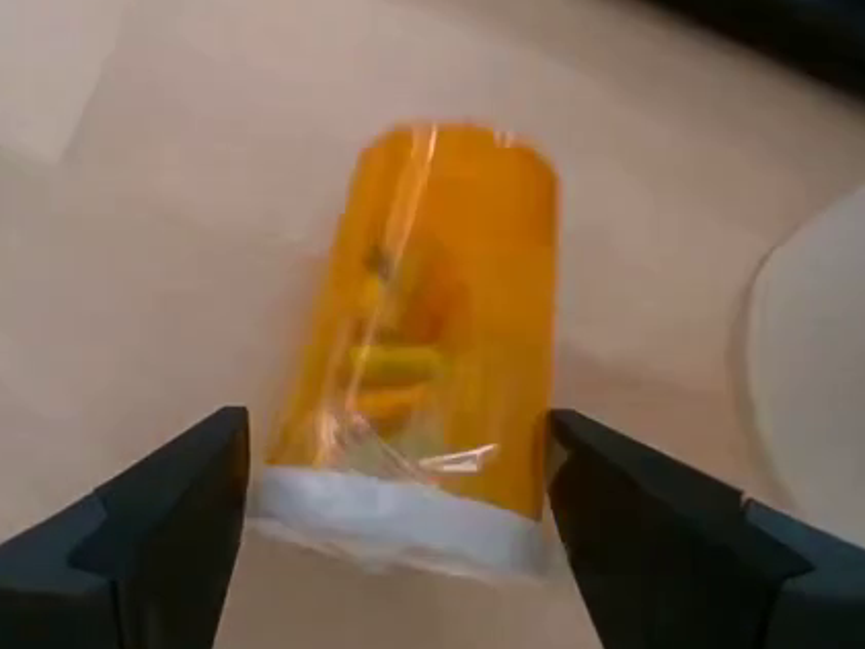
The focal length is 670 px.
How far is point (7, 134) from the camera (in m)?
0.126
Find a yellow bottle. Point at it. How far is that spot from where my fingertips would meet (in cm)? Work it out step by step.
Where the fingertips would meet: at (407, 433), depth ≈ 10.9 cm
Yellow bottle: at (407, 456), depth ≈ 8.8 cm
Forward = object depth − fingertip depth = 8.8 − 10.9 = -2.1 cm
Right of the fingertips ≈ -0.2 cm
Down from the fingertips ≈ 0.0 cm
Straight-line distance = √(forward² + right² + down²) = √((-2.1)² + (-0.2)² + 0.0²) = 2.1 cm
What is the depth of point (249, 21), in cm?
14.5
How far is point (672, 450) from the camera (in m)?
0.146
